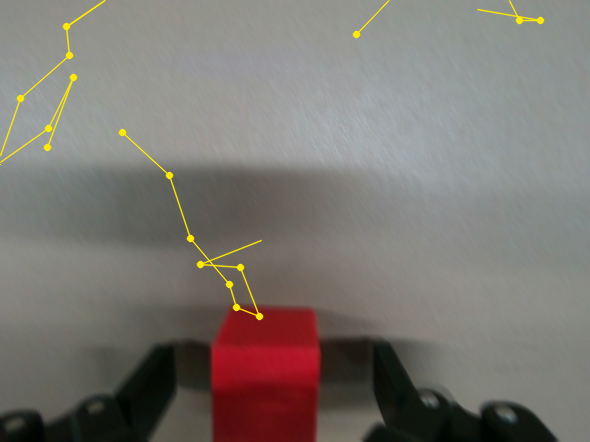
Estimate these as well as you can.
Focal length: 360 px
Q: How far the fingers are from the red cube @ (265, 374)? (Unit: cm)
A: 5.0 centimetres
